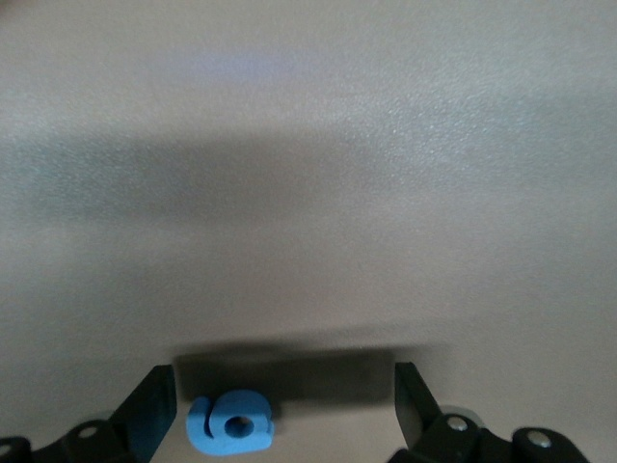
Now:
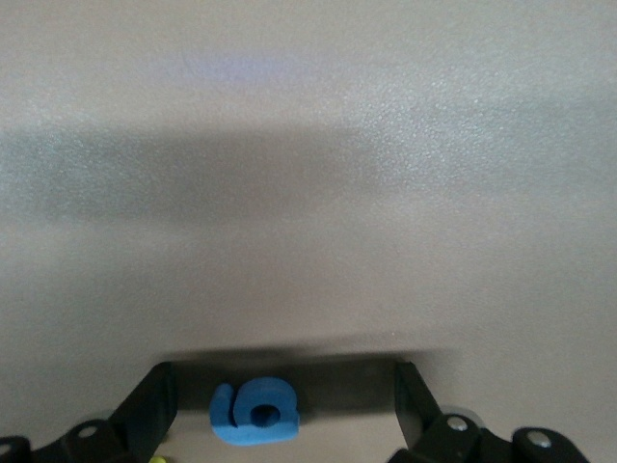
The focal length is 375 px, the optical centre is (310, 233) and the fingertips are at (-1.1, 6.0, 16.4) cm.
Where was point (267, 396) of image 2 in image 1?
[241, 409]
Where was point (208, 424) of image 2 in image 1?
[186, 435]
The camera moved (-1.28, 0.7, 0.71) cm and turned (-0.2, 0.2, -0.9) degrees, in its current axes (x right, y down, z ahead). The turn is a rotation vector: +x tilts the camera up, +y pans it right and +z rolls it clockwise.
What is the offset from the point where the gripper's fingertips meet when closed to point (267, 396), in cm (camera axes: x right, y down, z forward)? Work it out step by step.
Same point in image 1: (241, 409)
Lens distortion: small
With the camera's turn undone = (241, 409) rotated by (0.2, -0.2, 0.9) degrees = (237, 406)
Disparity in x = 237 − 267 = -30 px
Pixels from centre = 237 − 310 = -73 px
Depth = (focal length × move right − pixels from centre × move ahead) / disparity = (375 × (-1.28) − (-73) × 0.71) / (-30) = (-480 − (-51.83)) / (-30) = -428.17 / (-30) = 14.3 cm
Right of the camera = (x − centre x) × depth / focal length = (267 − 310) × 14.3 / 375 = -1.6 cm
Down from the camera = (y − centre y) × depth / focal length = (396 − 233) × 14.3 / 375 = 6.2 cm
Offset = (right, down, depth) − fingertips = (-1.6, 6.2, 14.3) − (-1.1, 6.0, 16.4) = (-0.5, 0.2, -2.1) cm
If I closed now, would that point be between the fingertips? yes
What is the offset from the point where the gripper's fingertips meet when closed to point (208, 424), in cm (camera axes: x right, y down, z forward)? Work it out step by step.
Same point in image 1: (186, 435)
Lens distortion: small
With the camera's turn undone = (186, 435) rotated by (0.2, -0.2, 0.9) degrees = (182, 432)
Disparity in x = 182 − 208 = -26 px
Pixels from centre = 182 − 310 = -128 px
Depth = (focal length × move right − pixels from centre × move ahead) / disparity = (375 × (-1.28) − (-128) × 0.71) / (-26) = (-480 − (-90.88)) / (-26) = -389.12 / (-26) = 15.0 cm
Right of the camera ≈ -4.1 cm
Down from the camera ≈ 7.8 cm
Offset = (right, down, depth) − fingertips = (-4.1, 7.8, 15.0) − (-1.1, 6.0, 16.4) = (-3.0, 1.8, -1.4) cm
If I closed now, would that point be between the fingertips? maybe
